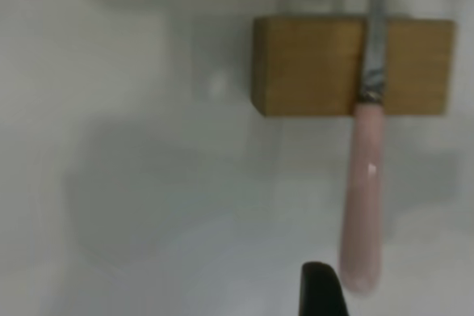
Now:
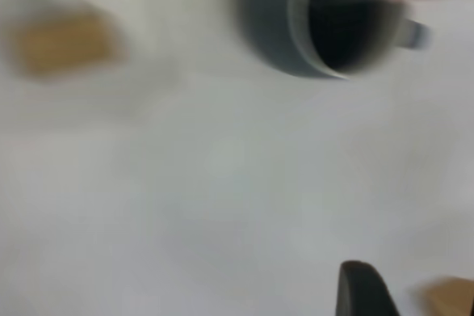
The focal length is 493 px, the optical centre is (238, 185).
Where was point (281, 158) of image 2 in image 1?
out of view
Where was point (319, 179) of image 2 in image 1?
out of view
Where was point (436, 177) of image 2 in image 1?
out of view
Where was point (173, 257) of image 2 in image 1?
out of view
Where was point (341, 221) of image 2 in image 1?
out of view
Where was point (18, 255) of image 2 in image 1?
out of view
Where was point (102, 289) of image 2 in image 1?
out of view
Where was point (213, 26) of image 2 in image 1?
out of view
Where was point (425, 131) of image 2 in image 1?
out of view
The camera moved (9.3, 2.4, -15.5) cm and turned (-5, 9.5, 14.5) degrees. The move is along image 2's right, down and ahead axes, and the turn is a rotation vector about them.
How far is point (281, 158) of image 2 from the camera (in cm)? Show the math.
In image 1: out of view, so can't triangulate
Depth by eye ≈ 43.0 cm
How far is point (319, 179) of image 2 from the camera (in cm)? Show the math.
In image 1: out of view, so can't triangulate
Depth by eye ≈ 45.0 cm
